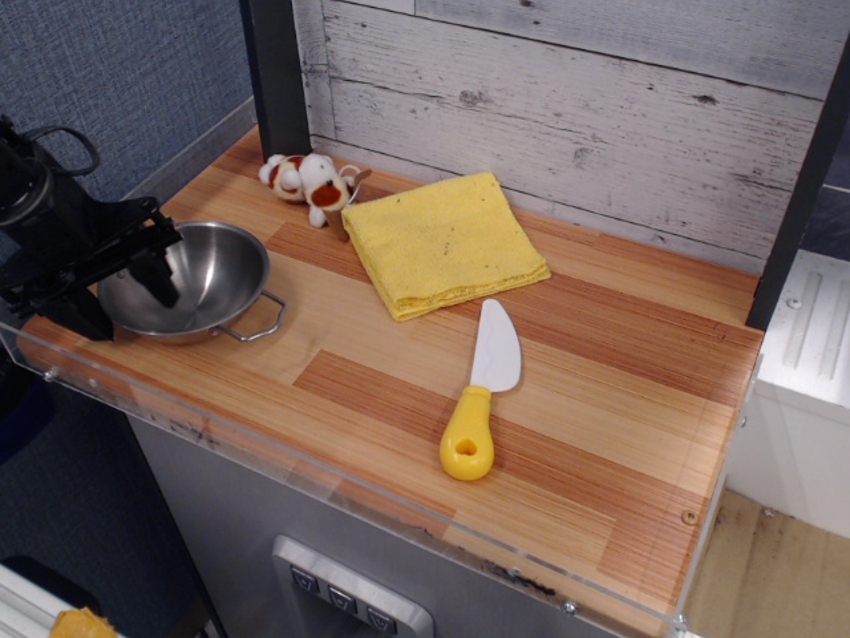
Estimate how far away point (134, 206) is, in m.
0.425
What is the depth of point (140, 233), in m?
0.431
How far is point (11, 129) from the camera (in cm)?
36.2
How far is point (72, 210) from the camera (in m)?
0.408
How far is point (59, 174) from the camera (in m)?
0.414
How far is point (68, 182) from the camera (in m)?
0.422
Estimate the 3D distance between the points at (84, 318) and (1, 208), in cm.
9.2
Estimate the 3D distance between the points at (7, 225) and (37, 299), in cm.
6.5
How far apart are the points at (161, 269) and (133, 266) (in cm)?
1.6
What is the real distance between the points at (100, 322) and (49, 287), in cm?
4.1
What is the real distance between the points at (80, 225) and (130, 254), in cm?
3.0
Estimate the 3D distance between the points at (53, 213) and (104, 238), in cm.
3.3
